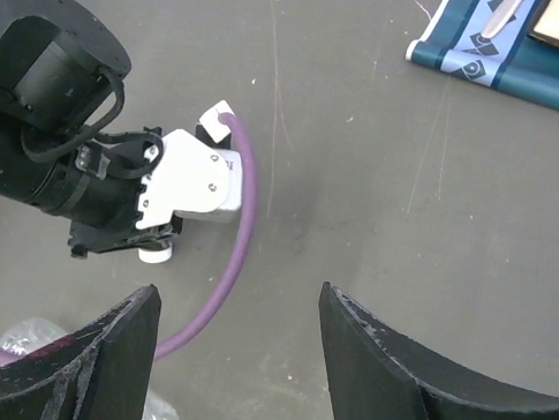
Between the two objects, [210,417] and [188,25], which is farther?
[188,25]

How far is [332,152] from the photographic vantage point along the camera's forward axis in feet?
1.404

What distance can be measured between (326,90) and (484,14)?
0.160 metres

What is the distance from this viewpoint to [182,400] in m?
0.373

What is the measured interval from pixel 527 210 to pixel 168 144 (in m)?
0.284

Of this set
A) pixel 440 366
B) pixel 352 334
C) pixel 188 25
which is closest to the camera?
pixel 440 366

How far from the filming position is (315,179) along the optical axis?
1.384ft

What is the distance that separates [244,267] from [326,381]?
12.0 centimetres

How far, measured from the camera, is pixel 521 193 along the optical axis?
1.237 feet

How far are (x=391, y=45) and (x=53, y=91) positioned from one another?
0.336 meters

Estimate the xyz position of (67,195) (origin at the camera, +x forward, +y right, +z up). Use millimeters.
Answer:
(275, -133, 9)

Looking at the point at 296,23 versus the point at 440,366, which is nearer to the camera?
the point at 440,366

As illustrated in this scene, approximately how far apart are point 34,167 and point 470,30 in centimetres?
39.7

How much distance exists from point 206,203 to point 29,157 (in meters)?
0.105

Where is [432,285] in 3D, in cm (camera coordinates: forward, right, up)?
(36.5, 12.2, -6.1)

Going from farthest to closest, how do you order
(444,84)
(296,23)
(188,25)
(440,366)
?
(188,25)
(296,23)
(444,84)
(440,366)

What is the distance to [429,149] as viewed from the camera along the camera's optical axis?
1.339 ft

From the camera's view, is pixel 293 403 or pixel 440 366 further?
pixel 293 403

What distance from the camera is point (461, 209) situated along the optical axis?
38.3 cm

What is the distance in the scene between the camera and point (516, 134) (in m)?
0.396

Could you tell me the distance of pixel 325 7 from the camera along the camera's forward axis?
49.2 cm

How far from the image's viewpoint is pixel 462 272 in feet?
1.194

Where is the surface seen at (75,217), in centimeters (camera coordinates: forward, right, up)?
(29.3, -13.6, -0.5)
